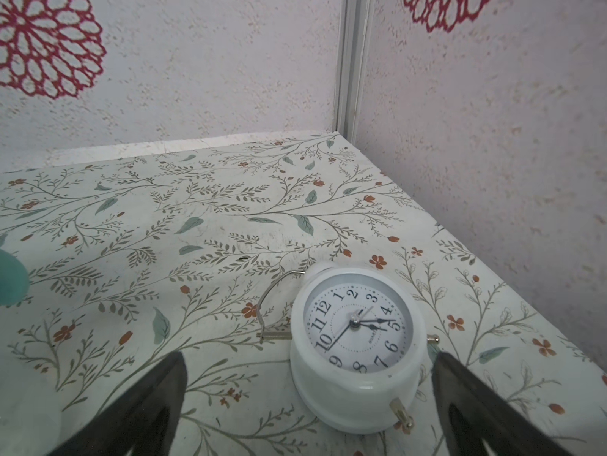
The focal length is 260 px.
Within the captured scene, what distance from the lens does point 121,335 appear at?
198mm

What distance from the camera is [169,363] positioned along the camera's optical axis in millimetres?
88

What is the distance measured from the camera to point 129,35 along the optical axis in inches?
14.80

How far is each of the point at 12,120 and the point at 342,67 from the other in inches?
20.81

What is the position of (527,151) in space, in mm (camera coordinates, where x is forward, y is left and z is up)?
(232, -211, 67)

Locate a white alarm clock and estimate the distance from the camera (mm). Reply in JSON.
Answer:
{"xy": [351, 343], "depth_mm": 153}

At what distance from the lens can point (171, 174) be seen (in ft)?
1.25

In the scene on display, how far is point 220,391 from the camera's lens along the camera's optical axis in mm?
170

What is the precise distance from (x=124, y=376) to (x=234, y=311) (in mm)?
79

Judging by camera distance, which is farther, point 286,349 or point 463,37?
point 463,37

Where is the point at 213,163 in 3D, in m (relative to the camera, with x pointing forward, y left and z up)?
(0.406, 0.142, 0.095)

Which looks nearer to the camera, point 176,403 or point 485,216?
point 176,403

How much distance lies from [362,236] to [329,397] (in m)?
0.17

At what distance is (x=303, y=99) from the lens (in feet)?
1.64

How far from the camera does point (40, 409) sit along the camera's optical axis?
0.14 m

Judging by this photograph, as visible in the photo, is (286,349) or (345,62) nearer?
(286,349)

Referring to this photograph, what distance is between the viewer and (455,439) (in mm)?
82

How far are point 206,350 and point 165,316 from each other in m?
0.05
